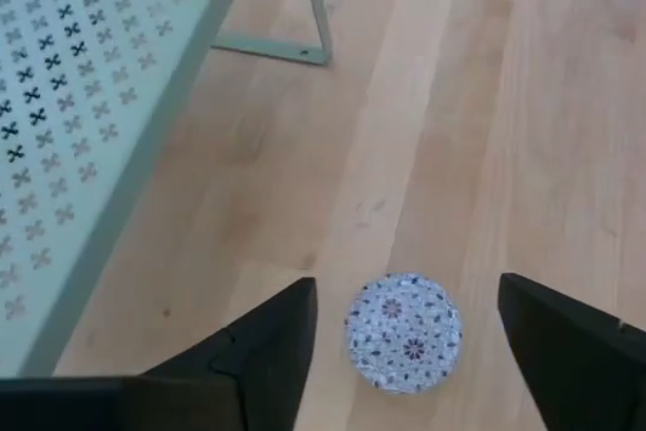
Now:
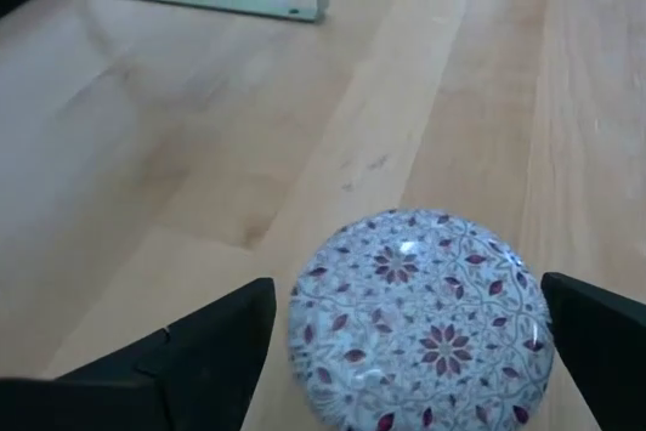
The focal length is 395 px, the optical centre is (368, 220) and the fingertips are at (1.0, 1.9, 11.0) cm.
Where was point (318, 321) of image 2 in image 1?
[359, 338]
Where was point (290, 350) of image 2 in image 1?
[348, 350]
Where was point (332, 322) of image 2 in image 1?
[365, 338]
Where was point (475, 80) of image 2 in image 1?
[446, 125]
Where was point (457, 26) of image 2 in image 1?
[434, 64]
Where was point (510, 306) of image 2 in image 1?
[443, 327]
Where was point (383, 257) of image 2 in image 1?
[385, 305]
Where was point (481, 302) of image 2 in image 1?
[430, 327]
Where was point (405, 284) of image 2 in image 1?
[396, 319]
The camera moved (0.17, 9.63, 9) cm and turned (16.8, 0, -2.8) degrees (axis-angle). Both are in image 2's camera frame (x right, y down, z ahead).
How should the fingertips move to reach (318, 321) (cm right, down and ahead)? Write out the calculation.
In image 1: (359, 338)
Lens distortion: small
Without the rotation = (359, 338) rotated by (-16.8, 0, 2.8) degrees = (348, 480)
Parallax in y = 480 - 321 = 159 px
Pixels from centre = 480 - 220 = 260 px
Depth = (focal length · move down - pixels from centre · move ahead) / parallax = (395 · 9.63 - 260 · 9) / 159 = (3803.85 - 2340) / 159 = 1463.85 / 159 = 9.2 cm
Right of the camera = (x - centre x) · depth / focal length = (318 - 368) · 9.2 / 395 = -1.2 cm
Down from the camera = (y - centre y) · depth / focal length = (321 - 220) · 9.2 / 395 = 2.4 cm
Offset = (right, down, depth) - fingertips = (-1.2, 2.4, 9.2) - (1.0, 1.9, 11.0) = (-2.2, 0.5, -1.8) cm
If I closed now, would that point be between the fingertips? maybe
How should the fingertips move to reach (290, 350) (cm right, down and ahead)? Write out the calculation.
In image 1: (348, 350)
Lens distortion: small
Without the rotation = (348, 350) rotated by (-16.8, 0, 2.8) degrees = (334, 495)
Parallax in y = 495 - 350 = 145 px
Pixels from centre = 495 - 220 = 275 px
Depth = (focal length · move down - pixels from centre · move ahead) / parallax = (395 · 9.63 - 275 · 9) / 145 = (3803.85 - 2475) / 145 = 1328.85 / 145 = 9.2 cm
Right of the camera = (x - centre x) · depth / focal length = (290 - 368) · 9.2 / 395 = -1.8 cm
Down from the camera = (y - centre y) · depth / focal length = (350 - 220) · 9.2 / 395 = 3.0 cm
Offset = (right, down, depth) - fingertips = (-1.8, 3.0, 9.2) - (1.0, 1.9, 11.0) = (-2.8, 1.1, -1.8) cm
If I closed now, would that point be between the fingertips? maybe
